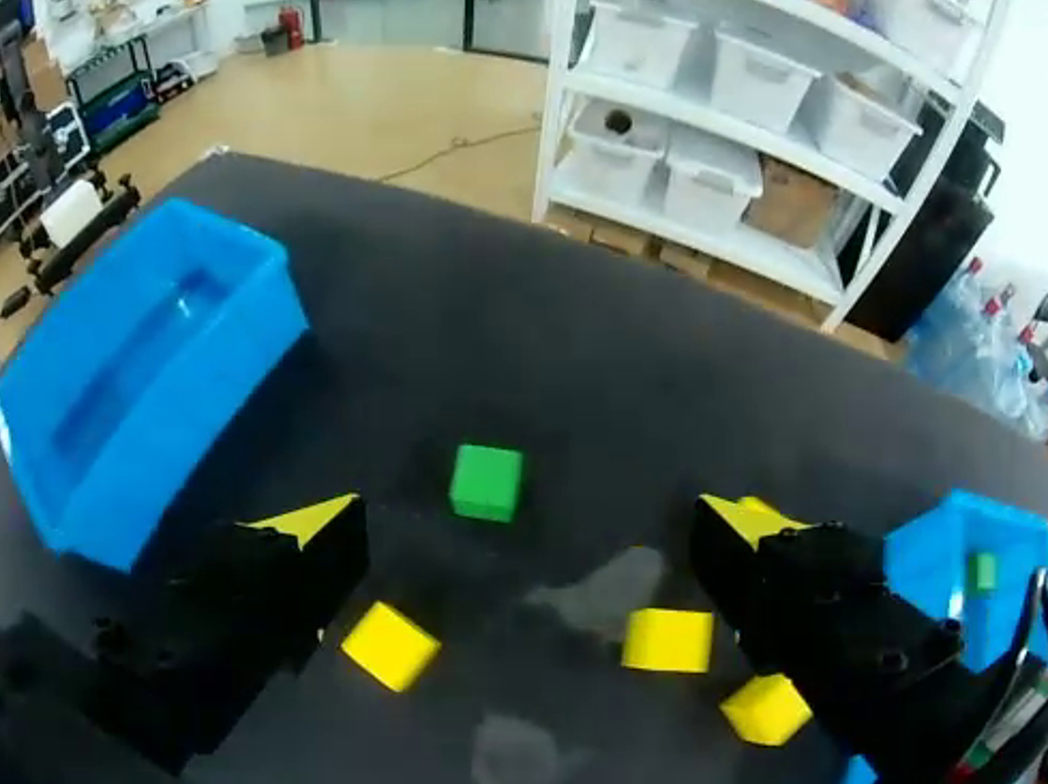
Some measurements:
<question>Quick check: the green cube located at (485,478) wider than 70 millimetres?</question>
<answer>No.</answer>
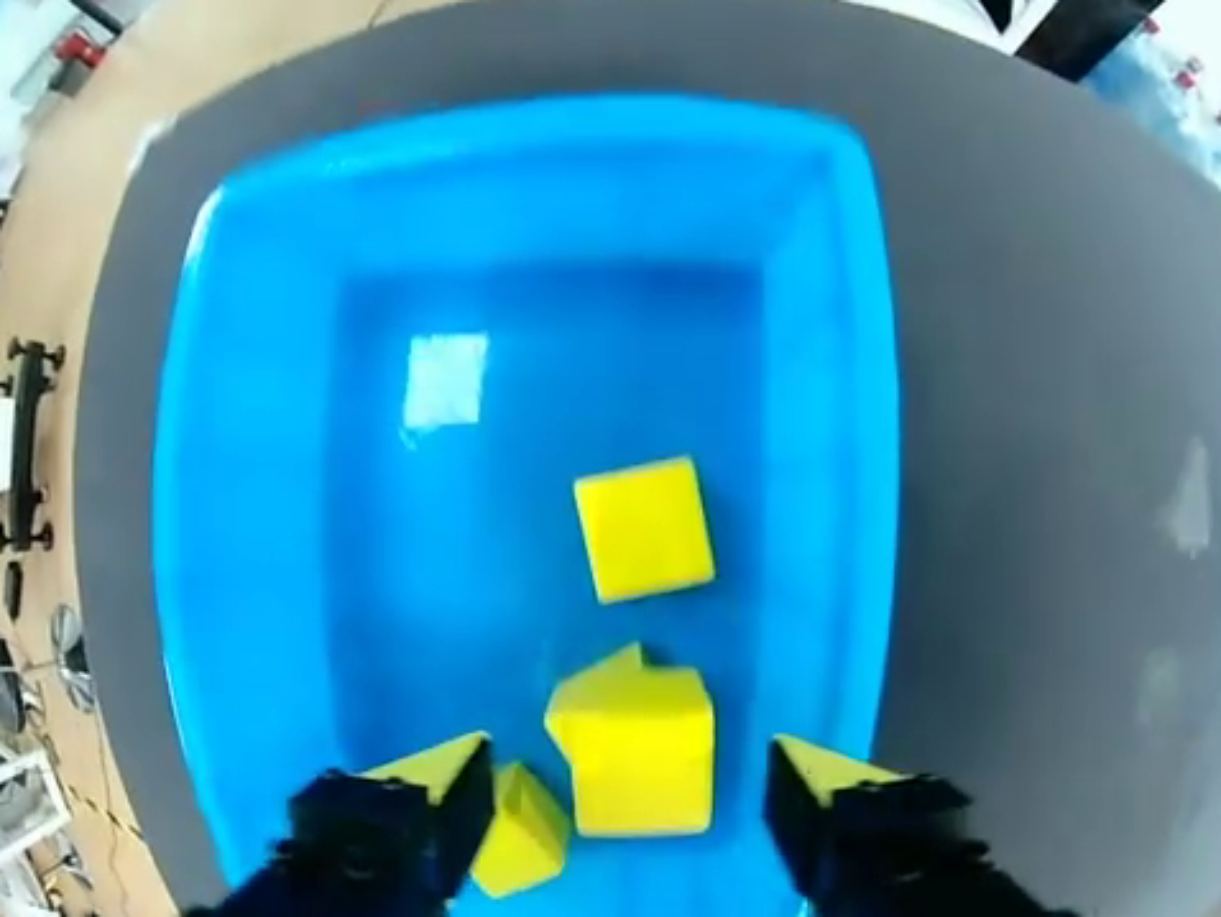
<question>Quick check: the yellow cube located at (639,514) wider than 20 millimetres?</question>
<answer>Yes.</answer>
